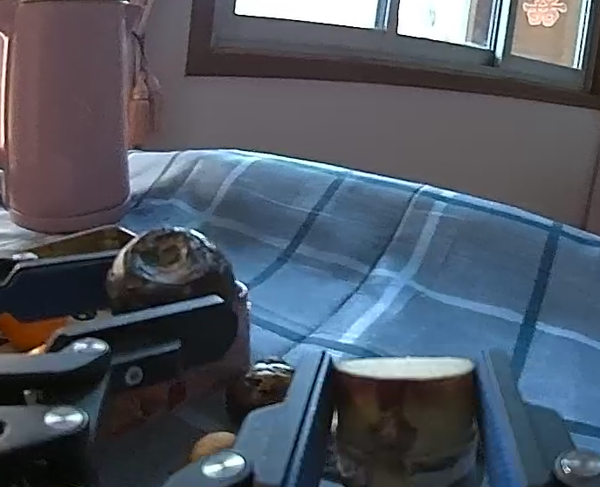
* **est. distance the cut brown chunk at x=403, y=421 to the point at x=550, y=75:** 86.9 inches
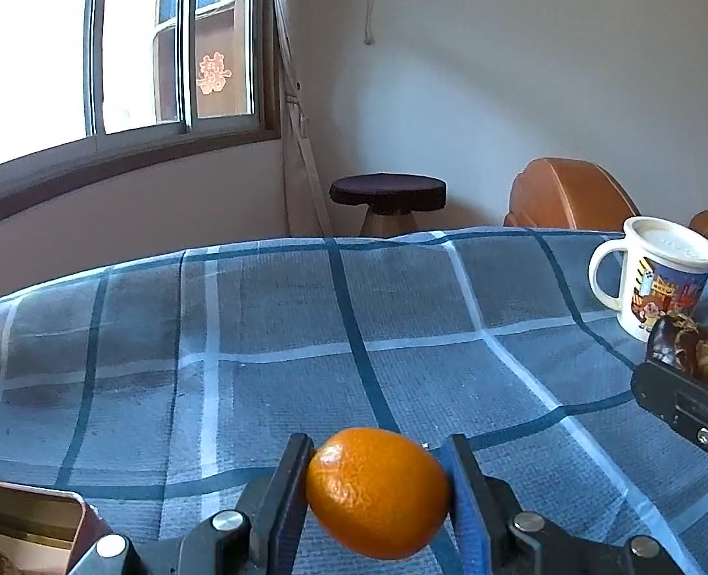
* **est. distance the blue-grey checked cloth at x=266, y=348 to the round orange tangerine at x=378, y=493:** 8.1 inches
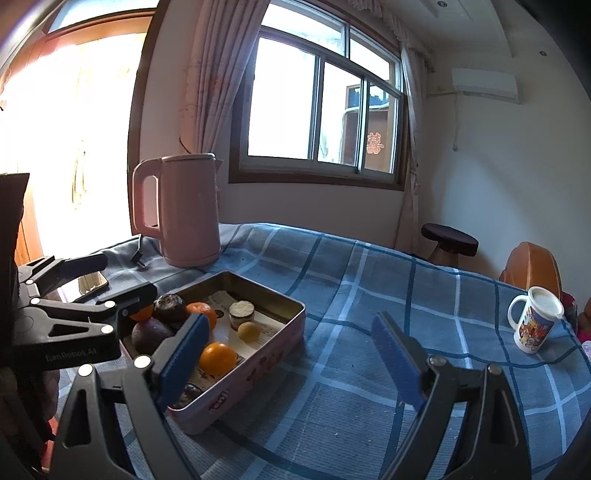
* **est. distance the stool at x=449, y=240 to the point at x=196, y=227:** 77.5 inches
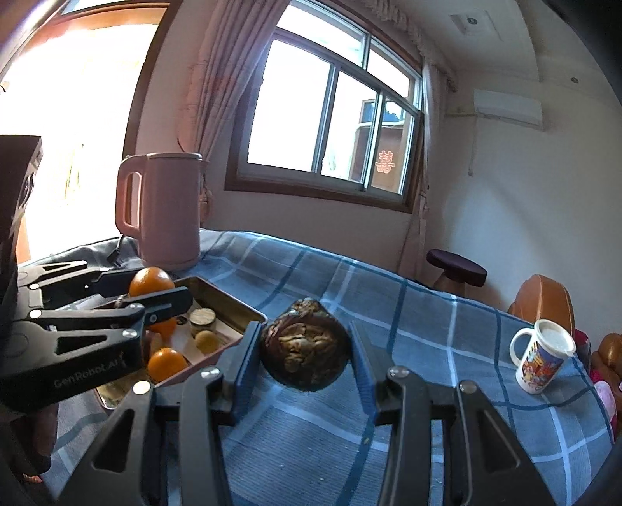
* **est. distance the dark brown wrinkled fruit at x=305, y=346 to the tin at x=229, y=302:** 8.5 inches
